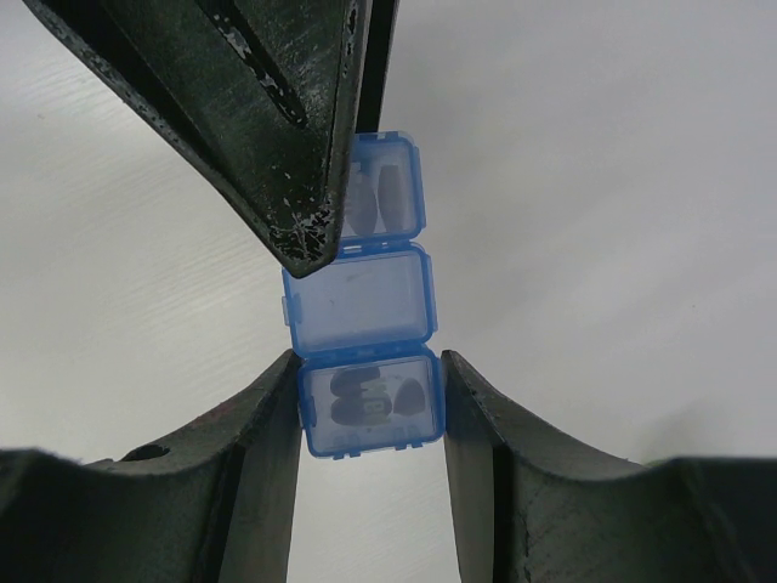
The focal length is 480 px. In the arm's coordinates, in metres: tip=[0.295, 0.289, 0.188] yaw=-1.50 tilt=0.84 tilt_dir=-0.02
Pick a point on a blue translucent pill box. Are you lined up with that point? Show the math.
Blue translucent pill box: at (359, 316)
Where the gripper would land if lowered vertically: (376, 360)
Gap right in the picture ≈ -0.007 m
Gap up in the picture ≈ 0.016 m
Picture right, in the arm's axes = (cos(yaw), sin(yaw)) = (cos(-1.50), sin(-1.50)) = (0.071, -0.997)
Picture up, in the arm's axes = (-sin(yaw), cos(yaw)) = (0.997, 0.071)
Move = gap right × picture right + gap up × picture up = -0.007 × (0.071, -0.997) + 0.016 × (0.997, 0.071) = (0.015, 0.008) m
Target = tip + move = (0.295, 0.289) + (0.015, 0.008) = (0.310, 0.297) m
Length of the move = √(0.015² + 0.008²) = 0.017 m
Lined up (within 0.02 m)? 0.017 < 0.02, so yes
